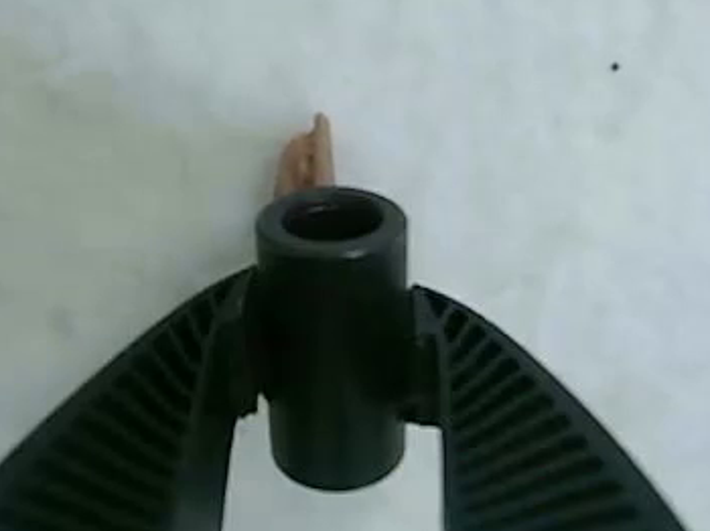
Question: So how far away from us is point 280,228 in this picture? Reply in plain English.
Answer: 11.6 cm.

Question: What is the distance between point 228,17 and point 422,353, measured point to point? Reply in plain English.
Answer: Estimated: 5.4 cm.

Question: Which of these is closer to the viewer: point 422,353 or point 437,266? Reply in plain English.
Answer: Point 422,353, it seems.

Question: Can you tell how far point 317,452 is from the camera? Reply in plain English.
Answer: Approximately 12.3 cm.

